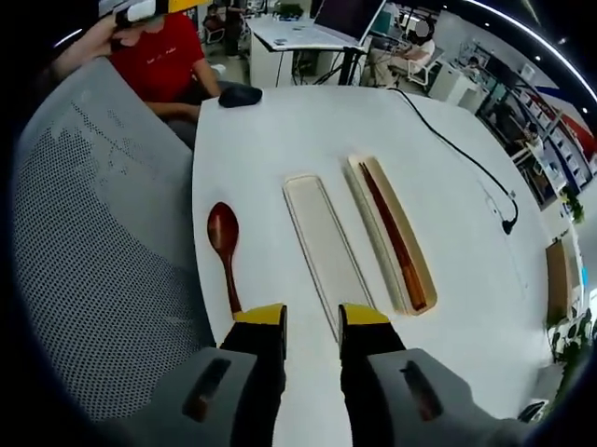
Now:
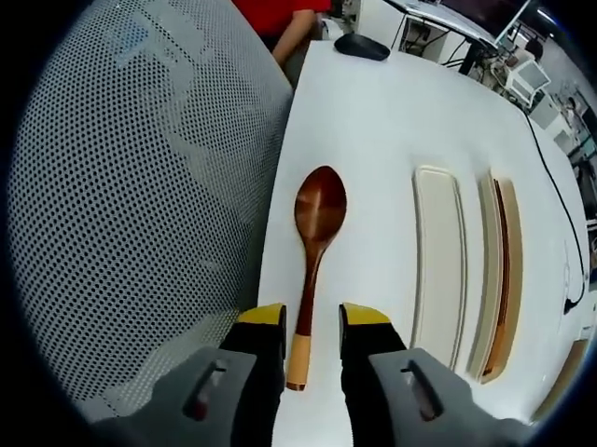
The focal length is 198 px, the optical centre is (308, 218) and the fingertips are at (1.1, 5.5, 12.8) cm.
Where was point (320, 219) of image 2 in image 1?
[222, 237]
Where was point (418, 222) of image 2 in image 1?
[292, 219]
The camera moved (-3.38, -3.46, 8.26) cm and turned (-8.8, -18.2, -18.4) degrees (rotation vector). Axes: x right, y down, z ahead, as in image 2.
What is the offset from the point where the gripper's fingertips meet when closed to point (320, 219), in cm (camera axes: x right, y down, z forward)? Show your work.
Same point in image 1: (222, 237)
Lens distortion: small
Corrected for the turn = (222, 237) rotated by (8.8, 18.2, 18.4) degrees = (292, 190)
Shift in y = 190 − 219 = -29 px
Pixels from centre = 190 − 218 = -28 px
Depth = (focal length × move down − pixels from centre × move ahead) ÷ shift = (198 × (-3.46) − (-28) × 8.26) ÷ (-29) = (-685.08 − (-231.28)) ÷ (-29) = -453.8 ÷ (-29) = 15.6 cm
Right of the camera = (x − centre x) × depth ÷ focal length = (320 − 308) × 15.6 ÷ 198 = 0.9 cm
Down from the camera = (y − centre y) × depth ÷ focal length = (219 − 218) × 15.6 ÷ 198 = 0.1 cm
From the fingertips = (right, down, depth) − fingertips = (0.9, 0.1, 15.6) − (1.1, 5.5, 12.8) = (-0.2, -5.4, 2.8) cm
Between the fingers? no
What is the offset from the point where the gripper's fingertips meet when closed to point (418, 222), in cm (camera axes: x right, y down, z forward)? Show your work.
Same point in image 1: (292, 219)
Lens distortion: too large to triangulate
Depth ≈ 15.7 cm
Right of the camera ≈ 9.8 cm
Down from the camera ≈ 0.3 cm
From the fingertips = (right, down, depth) − fingertips = (9.8, 0.3, 15.7) − (1.1, 5.5, 12.8) = (8.7, -5.2, 2.9) cm
Between the fingers? no
